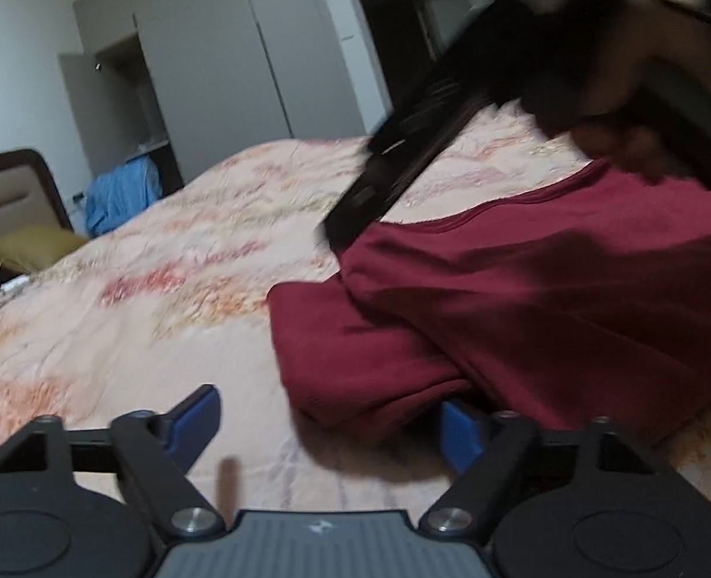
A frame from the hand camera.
Can you tell how far the spot at <270, 13> is from the camera, in centimeters? 249.1cm.
What's the camera's distance to the blue cloth, in centimeters? 233.4cm.
